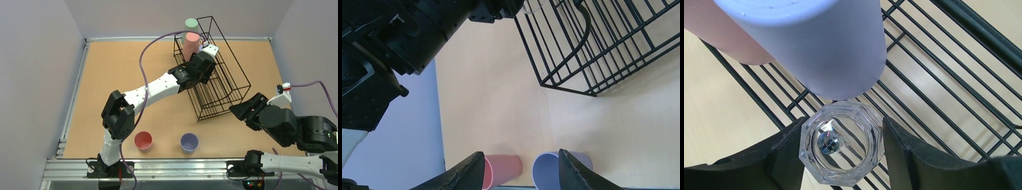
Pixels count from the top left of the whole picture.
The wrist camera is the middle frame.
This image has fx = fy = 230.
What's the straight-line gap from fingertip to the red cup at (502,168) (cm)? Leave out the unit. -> 37.3
